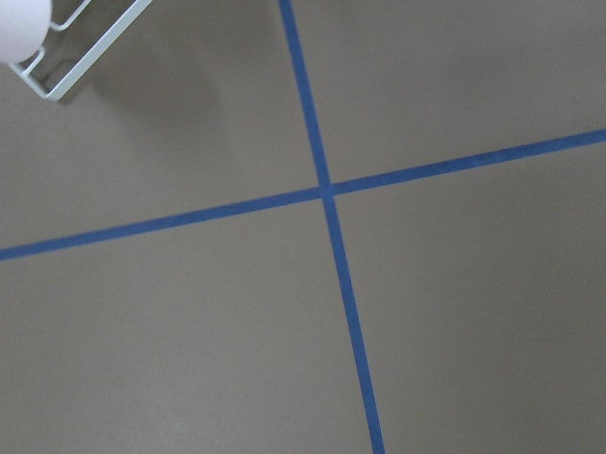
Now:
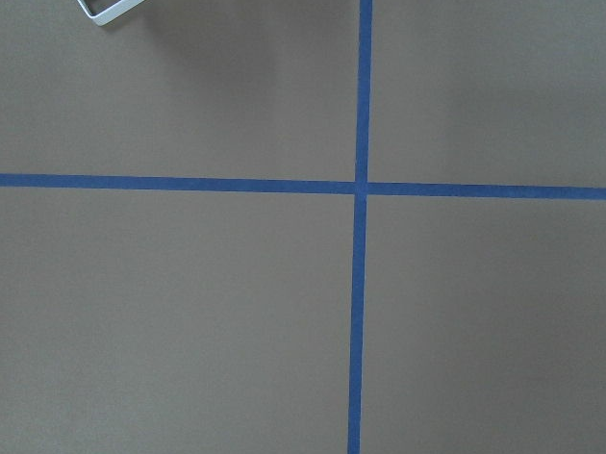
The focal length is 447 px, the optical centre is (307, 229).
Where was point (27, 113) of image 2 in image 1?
[12, 194]
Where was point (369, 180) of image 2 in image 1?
[332, 181]
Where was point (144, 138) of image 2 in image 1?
[118, 192]
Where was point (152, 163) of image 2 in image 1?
[130, 212]
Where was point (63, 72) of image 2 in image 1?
[34, 150]
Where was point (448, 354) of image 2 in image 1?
[448, 330]
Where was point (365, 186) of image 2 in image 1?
[329, 188]
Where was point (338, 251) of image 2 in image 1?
[318, 255]
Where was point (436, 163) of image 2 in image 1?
[392, 150]
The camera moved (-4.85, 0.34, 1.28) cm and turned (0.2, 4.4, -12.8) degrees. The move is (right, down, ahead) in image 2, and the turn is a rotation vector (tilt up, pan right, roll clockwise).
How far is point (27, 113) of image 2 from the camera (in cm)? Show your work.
Same point in image 1: (12, 194)
Lens distortion: small
Corrected for the turn = (12, 194) rotated by (-0.2, -4.4, 12.8) degrees = (-23, 122)
Shift in x = -23 - 27 = -50 px
Pixels from centre = -23 - 307 = -330 px
Depth = (focal length × move right - pixels from centre × move ahead) / shift = (447 × (-4.85) - (-330) × 1.28) / (-50) = (-2167.95 - (-422.4)) / (-50) = -1745.55 / (-50) = 34.9 cm
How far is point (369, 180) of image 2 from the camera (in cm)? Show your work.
Same point in image 1: (332, 181)
Lens distortion: small
Corrected for the turn = (332, 181) rotated by (-0.2, -4.4, 12.8) degrees = (308, 186)
Shift in x = 308 - 369 = -61 px
Pixels from centre = 308 - 307 = 1 px
Depth = (focal length × move right - pixels from centre × move ahead) / shift = (447 × (-4.85) - 1 × 1.28) / (-61) = (-2167.95 - 1.28) / (-61) = -2169.23 / (-61) = 35.6 cm
